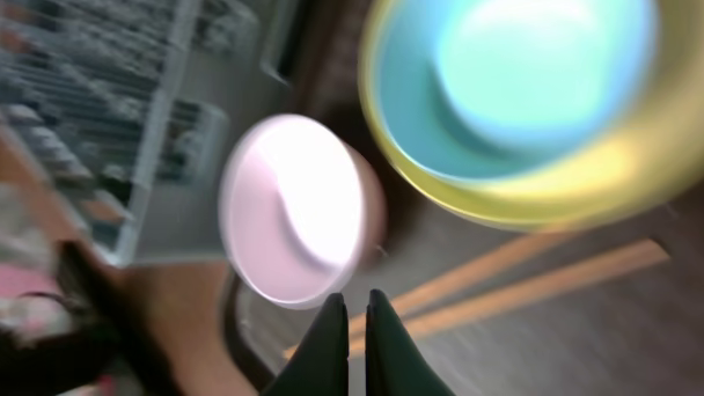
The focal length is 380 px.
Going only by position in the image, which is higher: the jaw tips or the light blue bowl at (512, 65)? the light blue bowl at (512, 65)
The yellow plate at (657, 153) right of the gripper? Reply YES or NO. YES
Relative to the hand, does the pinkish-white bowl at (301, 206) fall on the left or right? left
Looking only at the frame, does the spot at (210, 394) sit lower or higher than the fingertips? lower
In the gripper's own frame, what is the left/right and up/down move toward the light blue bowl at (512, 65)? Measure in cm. right: 8.9 centimetres, up: 4.6 centimetres
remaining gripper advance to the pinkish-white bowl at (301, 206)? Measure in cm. about 18.0 centimetres
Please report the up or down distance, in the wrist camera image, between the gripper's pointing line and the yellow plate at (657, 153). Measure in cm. up: 1.6 centimetres
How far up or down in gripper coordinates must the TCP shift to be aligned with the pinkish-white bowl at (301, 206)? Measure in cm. down: 6.1 centimetres
